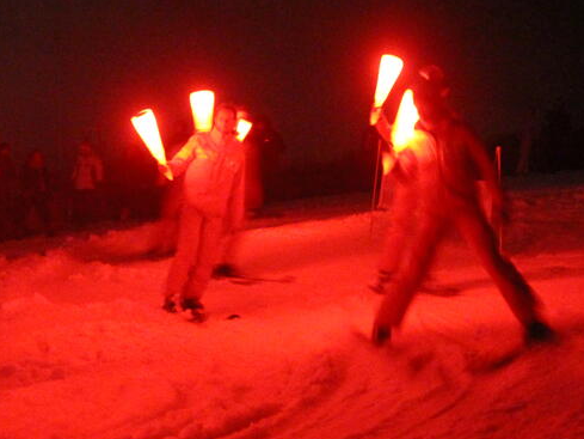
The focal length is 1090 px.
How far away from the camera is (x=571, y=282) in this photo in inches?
412

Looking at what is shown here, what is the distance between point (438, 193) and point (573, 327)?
4.45ft

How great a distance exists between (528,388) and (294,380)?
183 centimetres

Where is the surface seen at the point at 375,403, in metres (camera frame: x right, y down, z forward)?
(0.53, 1.16, 7.06)

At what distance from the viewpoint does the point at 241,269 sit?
14077 mm

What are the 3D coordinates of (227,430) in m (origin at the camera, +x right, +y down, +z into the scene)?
(-0.41, 1.31, 6.91)

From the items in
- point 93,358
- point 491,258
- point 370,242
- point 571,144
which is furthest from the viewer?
point 571,144

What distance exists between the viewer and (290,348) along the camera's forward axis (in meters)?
8.87

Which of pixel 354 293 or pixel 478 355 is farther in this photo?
pixel 354 293

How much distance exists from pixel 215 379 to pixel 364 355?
1.12 m

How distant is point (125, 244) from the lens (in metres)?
17.3

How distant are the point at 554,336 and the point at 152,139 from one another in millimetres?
4270

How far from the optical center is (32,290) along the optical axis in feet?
43.3

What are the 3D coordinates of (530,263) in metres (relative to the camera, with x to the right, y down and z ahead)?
(2.63, 0.48, 12.19)

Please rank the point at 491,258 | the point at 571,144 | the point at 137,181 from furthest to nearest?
1. the point at 571,144
2. the point at 137,181
3. the point at 491,258

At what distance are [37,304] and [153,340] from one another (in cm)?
263

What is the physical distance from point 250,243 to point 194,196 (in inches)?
217

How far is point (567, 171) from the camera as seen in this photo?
25.9 metres

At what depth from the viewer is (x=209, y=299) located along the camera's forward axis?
39.2 ft

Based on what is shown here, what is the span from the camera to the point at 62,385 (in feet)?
27.2

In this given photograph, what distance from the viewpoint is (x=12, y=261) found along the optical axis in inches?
626

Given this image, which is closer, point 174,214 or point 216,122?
point 216,122

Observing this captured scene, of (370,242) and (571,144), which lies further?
(571,144)
